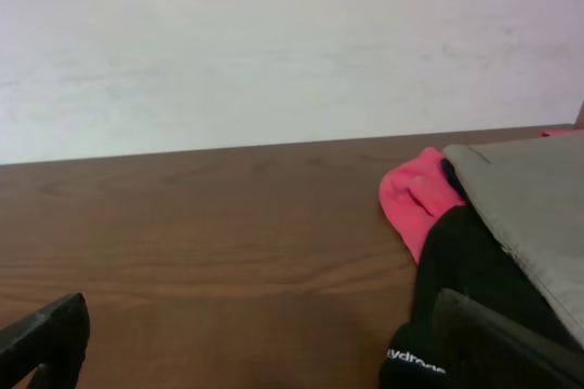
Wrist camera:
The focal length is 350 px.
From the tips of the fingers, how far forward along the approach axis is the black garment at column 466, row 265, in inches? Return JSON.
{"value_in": 7.3}
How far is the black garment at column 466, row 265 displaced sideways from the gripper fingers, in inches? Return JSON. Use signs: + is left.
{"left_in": -7.3}
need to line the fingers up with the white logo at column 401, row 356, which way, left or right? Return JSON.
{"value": "right"}
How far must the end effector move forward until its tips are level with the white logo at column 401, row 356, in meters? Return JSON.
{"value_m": 0.110}
